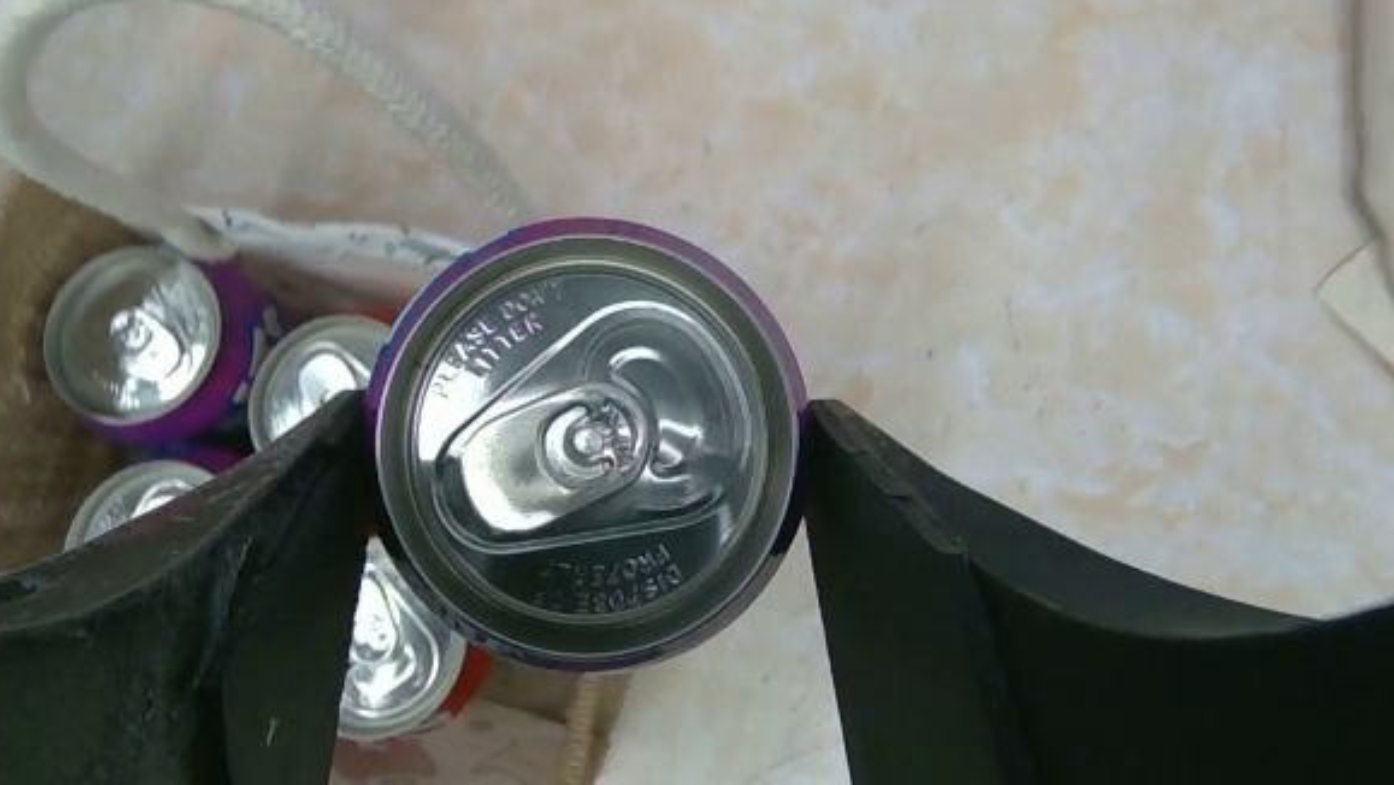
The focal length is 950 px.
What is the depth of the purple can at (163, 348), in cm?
27.7
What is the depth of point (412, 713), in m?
0.259
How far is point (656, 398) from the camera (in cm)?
12.3
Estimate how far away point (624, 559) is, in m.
0.121
